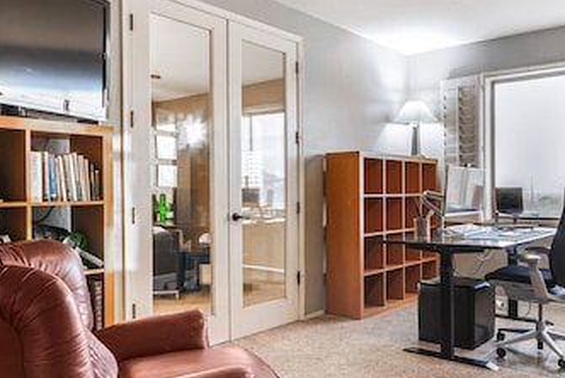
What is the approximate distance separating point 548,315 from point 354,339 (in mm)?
1846

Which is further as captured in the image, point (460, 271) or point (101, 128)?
point (460, 271)

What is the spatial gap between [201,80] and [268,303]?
5.82 feet

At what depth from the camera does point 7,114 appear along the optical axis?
8.66 feet

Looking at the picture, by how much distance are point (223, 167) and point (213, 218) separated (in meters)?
0.38

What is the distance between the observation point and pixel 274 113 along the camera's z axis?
4.21m

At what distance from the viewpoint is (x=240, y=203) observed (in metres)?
3.96

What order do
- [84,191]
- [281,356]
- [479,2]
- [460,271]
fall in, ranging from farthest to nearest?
1. [460,271]
2. [479,2]
3. [281,356]
4. [84,191]

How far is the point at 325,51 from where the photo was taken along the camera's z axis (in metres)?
4.67

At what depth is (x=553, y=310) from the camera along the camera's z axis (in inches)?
170

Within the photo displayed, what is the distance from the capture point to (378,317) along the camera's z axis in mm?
4292

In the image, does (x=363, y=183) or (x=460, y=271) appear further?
(x=460, y=271)

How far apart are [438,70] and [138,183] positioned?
3559 millimetres

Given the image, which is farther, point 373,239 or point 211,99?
point 373,239

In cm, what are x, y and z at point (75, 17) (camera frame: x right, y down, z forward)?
(-106, -89, 287)

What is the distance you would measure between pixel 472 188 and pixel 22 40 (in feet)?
10.6

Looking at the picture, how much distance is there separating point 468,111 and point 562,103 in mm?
909

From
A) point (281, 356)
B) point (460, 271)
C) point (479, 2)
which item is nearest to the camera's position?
point (281, 356)

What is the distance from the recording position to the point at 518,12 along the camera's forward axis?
4210 millimetres

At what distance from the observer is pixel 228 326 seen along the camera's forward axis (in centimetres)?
381

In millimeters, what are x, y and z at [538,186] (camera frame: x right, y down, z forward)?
(2530, -24, 4750)

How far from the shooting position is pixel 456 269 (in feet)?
16.9

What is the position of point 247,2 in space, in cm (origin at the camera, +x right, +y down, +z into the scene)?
(-24, -142, 402)
